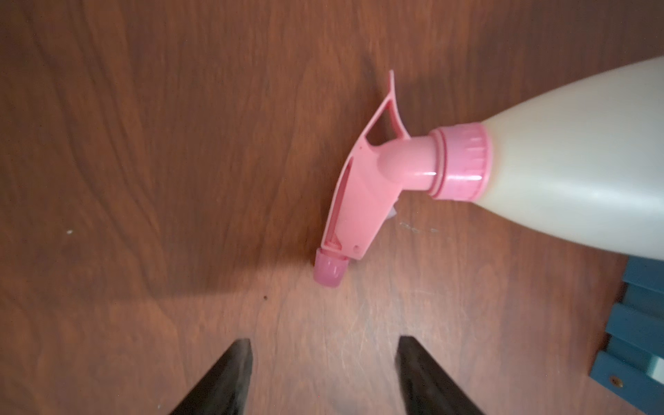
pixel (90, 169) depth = 10 centimetres.
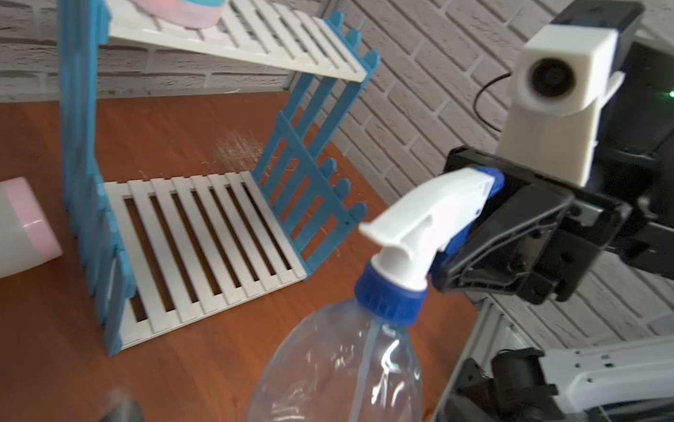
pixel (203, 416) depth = 32 centimetres.
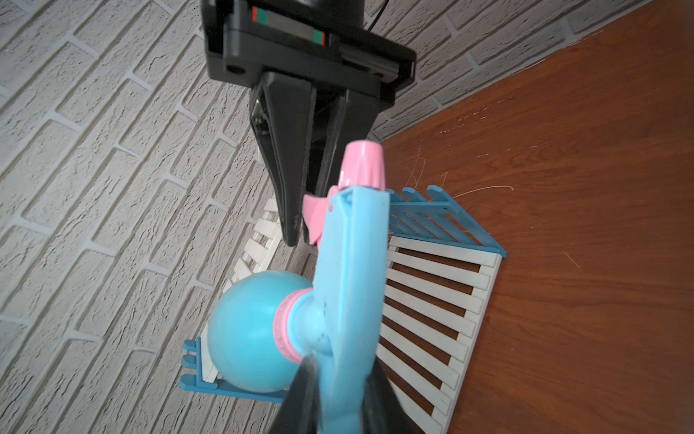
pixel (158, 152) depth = 51 centimetres.
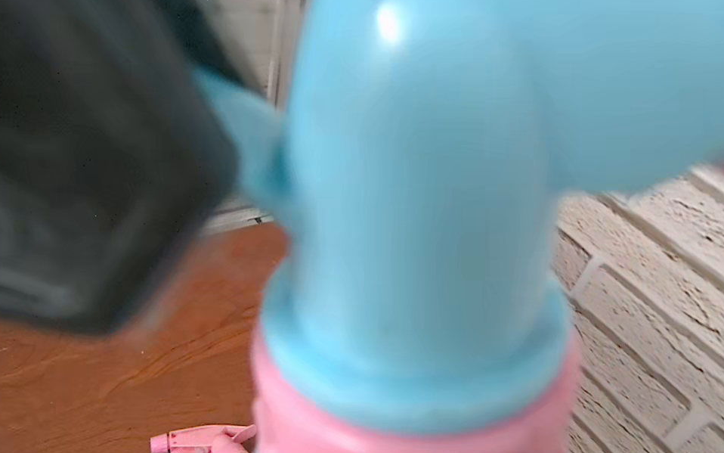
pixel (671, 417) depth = 39 centimetres.
